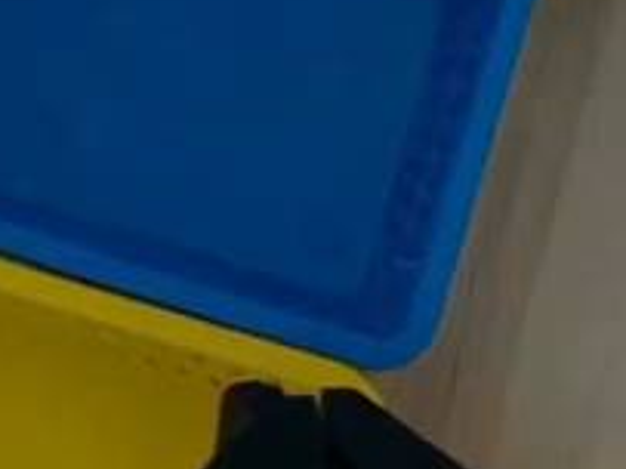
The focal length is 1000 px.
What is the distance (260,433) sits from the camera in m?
0.09

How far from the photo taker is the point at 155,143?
0.24 metres

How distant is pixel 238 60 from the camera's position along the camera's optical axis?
9.46 inches

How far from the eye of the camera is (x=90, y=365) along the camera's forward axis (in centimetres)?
22.9

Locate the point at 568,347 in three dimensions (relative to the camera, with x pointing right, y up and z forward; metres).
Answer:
(0.058, -0.026, 0.233)

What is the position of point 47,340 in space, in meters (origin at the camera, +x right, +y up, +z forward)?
(-0.062, -0.025, 0.230)

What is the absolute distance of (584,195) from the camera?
0.782 ft

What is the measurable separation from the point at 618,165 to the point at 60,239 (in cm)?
13.5

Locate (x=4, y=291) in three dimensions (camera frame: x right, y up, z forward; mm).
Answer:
(-53, -10, 168)

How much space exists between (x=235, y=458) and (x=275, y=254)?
0.15 metres

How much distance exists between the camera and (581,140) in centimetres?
24.0

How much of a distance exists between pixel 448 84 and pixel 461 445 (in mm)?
83

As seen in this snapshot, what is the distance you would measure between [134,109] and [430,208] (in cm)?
9.1

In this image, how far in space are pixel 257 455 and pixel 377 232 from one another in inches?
5.76

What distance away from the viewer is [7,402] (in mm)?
228

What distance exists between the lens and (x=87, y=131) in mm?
238

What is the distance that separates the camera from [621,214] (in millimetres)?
237

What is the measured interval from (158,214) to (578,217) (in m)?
0.10
